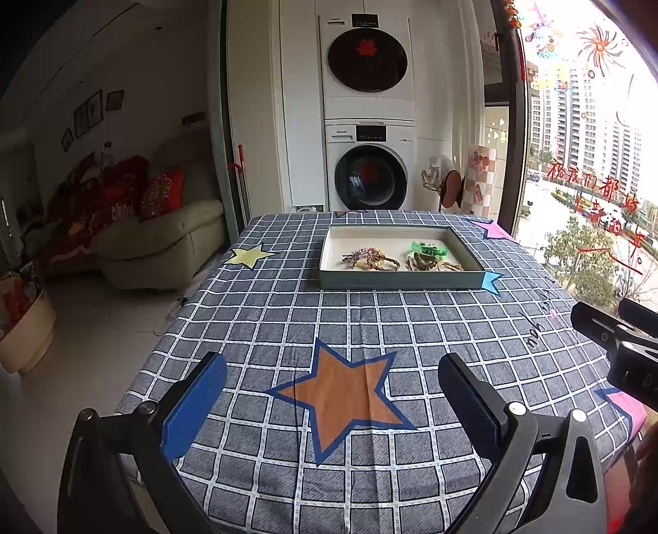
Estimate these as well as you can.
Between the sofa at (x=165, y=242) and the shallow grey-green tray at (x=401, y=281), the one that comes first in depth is the shallow grey-green tray.
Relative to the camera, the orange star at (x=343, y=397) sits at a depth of 9.9 in.
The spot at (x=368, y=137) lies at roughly 56.1 in from the camera.
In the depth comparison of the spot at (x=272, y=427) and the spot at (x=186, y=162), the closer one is the spot at (x=272, y=427).
